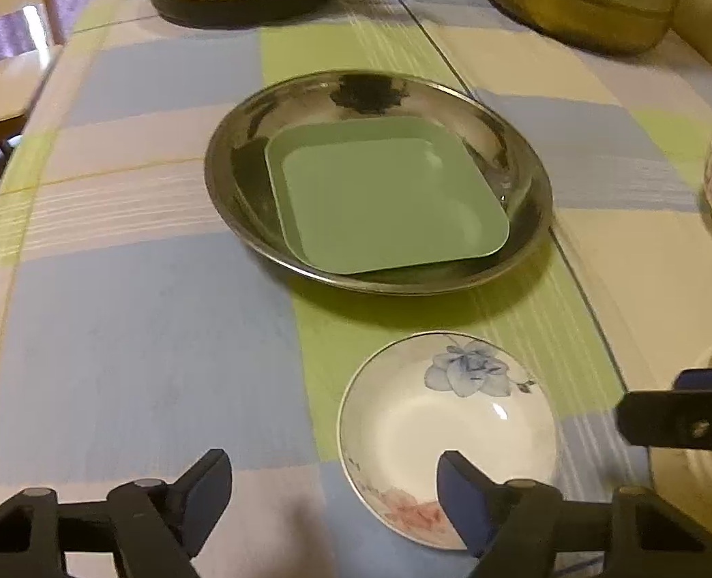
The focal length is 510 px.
Please give distance of the round steel plate seen at (525,177) from the floral saucer seen at (451,435). In millimetres, please.
Answer:
176 mm.
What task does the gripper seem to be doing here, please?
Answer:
Handling dishes on a table
From where this photo was taken, how far away is the green square plate seen at (389,198), in millimetres?
Answer:
323 mm.
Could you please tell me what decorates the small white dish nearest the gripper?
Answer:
Blue and pink flowers
The green square plate seen at (389,198) is how far from the checked tablecloth seen at (128,326), in millimetres?
Answer:
177 mm.
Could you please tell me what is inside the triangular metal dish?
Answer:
The metal dish is round; it holds a green tray.
Quick one: the round steel plate seen at (525,177) or the checked tablecloth seen at (128,326), which is farther out from the camera?
Answer:
The round steel plate.
